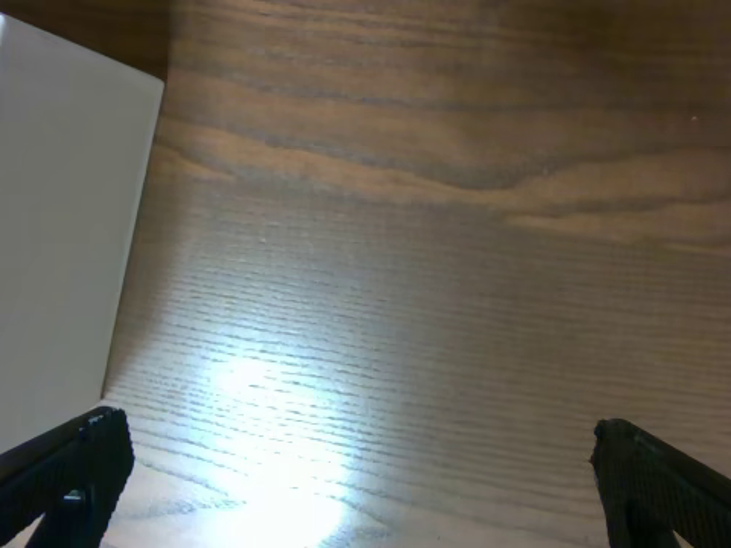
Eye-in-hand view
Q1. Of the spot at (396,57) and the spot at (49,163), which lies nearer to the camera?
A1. The spot at (49,163)

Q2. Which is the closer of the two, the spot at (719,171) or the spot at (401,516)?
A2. The spot at (719,171)

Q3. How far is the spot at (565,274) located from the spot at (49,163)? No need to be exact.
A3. 9 inches

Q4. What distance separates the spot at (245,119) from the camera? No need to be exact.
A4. 10 inches

